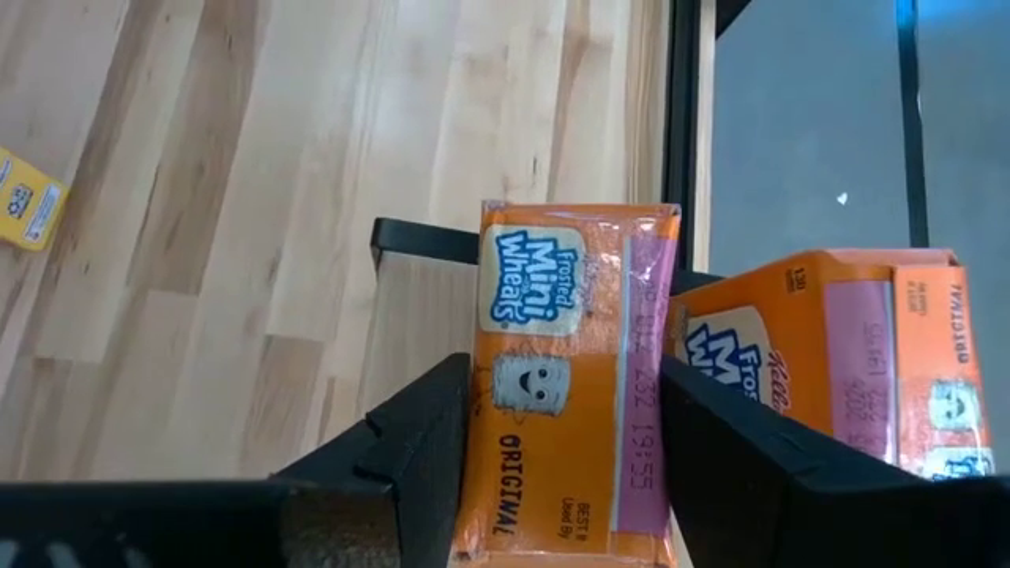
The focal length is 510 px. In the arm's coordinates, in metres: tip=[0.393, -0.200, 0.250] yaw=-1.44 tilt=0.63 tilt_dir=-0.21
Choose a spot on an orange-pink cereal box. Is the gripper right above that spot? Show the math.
Orange-pink cereal box: pixel (570, 379)
Spot straight below the gripper: (564, 371)
Gap right in the picture ≈ -0.004 m
Gap up in the picture ≈ -0.002 m
Picture right, in the arm's axes = (cos(yaw), sin(yaw)) = (cos(-1.44), sin(-1.44)) = (0.130, -0.991)
Picture up, in the arm's axes = (-sin(yaw), cos(yaw)) = (0.991, 0.130)
Move = gap right * picture right + gap up * picture up = -0.004 * (0.130, -0.991) + (-0.002) * (0.991, 0.130) = (-0.003, 0.004) m
New position = tip + move = (0.393, -0.200) + (-0.003, 0.004) = (0.390, -0.196) m
Distance to move = sqrt((-0.003)^2 + 0.004^2) = 0.005 m
Lined up (within 0.02 m)? 0.005 < 0.02, so yes
